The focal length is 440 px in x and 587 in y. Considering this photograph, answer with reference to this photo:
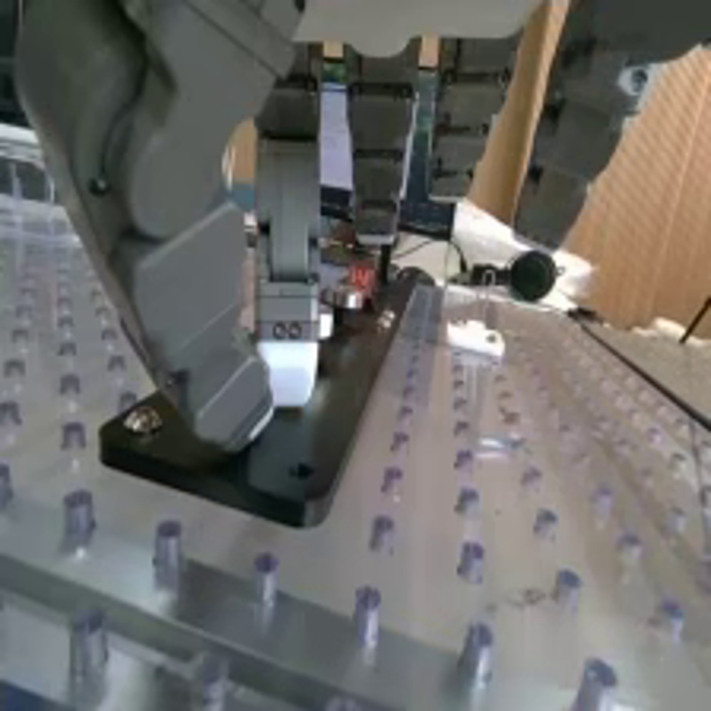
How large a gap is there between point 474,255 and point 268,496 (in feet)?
3.74

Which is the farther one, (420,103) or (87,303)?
(420,103)

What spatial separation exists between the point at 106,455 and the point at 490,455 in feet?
0.43

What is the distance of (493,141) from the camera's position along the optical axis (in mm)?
2678

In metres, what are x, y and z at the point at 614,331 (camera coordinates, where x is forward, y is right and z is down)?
(0.492, 0.289, -0.019)

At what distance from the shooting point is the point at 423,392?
8.53 inches

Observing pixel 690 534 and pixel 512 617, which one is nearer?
pixel 512 617

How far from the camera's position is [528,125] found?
2508 millimetres

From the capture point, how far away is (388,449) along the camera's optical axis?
0.16 meters

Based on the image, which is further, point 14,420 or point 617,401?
point 617,401

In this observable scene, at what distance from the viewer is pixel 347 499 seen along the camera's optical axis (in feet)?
0.43

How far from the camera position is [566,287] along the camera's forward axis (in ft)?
3.84

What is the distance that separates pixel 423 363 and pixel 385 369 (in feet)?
0.10

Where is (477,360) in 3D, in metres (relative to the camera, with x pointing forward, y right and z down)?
(0.281, 0.076, 0.003)

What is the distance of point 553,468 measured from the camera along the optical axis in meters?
0.17

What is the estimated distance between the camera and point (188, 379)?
8.5 centimetres

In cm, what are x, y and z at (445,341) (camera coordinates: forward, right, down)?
(30.9, 6.1, -0.7)

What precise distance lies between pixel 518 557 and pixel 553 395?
5.65 inches

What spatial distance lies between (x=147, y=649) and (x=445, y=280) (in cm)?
113.4

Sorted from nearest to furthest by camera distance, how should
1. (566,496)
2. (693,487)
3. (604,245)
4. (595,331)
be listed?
(566,496) → (693,487) → (595,331) → (604,245)

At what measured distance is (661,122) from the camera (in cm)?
235.1

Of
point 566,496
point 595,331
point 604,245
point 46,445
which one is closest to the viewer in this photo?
point 46,445

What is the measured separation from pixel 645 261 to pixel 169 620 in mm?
2968
